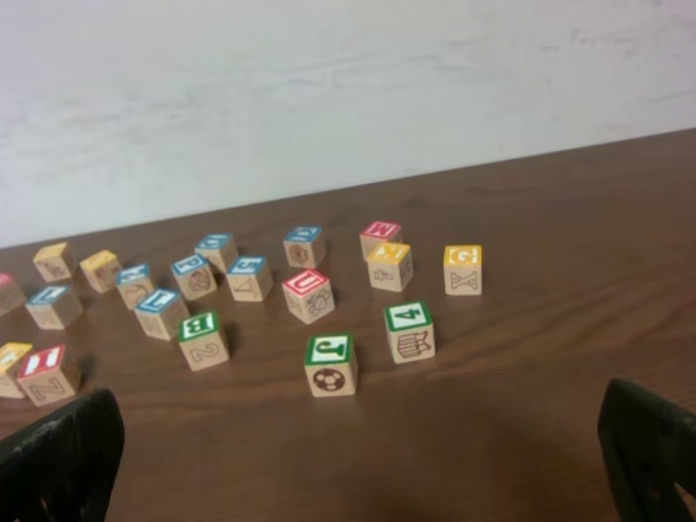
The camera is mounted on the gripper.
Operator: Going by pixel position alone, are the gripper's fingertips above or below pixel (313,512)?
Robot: above
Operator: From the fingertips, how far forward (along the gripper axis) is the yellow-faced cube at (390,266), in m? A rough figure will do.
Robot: 0.29
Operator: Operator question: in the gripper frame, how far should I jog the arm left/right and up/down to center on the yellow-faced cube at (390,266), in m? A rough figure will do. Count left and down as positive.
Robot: [-0.03, 0.10]
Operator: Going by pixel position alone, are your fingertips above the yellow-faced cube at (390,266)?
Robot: no
